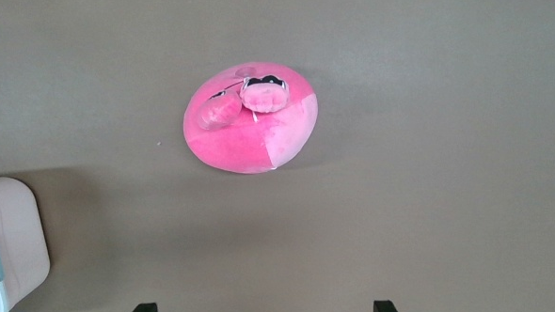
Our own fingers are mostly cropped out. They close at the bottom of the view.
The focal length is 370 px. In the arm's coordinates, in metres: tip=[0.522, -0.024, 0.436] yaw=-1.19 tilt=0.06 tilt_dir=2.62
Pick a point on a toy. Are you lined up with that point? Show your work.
Toy: at (249, 118)
Going straight down, the gripper lands at: (293, 172)
Error right in the picture ≈ -0.048 m
Error up in the picture ≈ 0.086 m
Picture right, in the arm's axes = (cos(yaw), sin(yaw)) = (cos(-1.19), sin(-1.19)) = (0.372, -0.928)
Picture up, in the arm's axes = (-sin(yaw), cos(yaw)) = (0.928, 0.372)
Move = error right · picture right + error up · picture up = -0.048 · (0.372, -0.928) + 0.086 · (0.928, 0.372) = (0.062, 0.077) m
New position = tip + move = (0.522, -0.024) + (0.062, 0.077) = (0.584, 0.053) m
Length of the move = √(0.062² + 0.077²) = 0.099 m
Lined up (within 0.02 m)? 0.099 ≥ 0.02, so no
